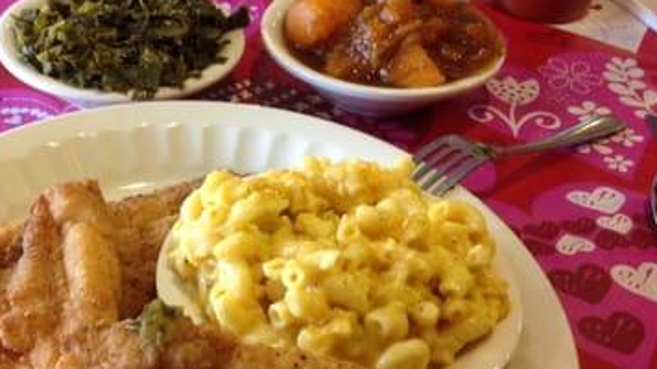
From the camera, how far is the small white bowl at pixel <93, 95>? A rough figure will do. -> About 64 centimetres from the camera.
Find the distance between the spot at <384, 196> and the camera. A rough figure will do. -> Its depth is about 56 centimetres.
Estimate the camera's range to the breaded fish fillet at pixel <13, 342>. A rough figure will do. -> 49 centimetres or so.
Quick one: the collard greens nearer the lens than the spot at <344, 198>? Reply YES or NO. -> NO
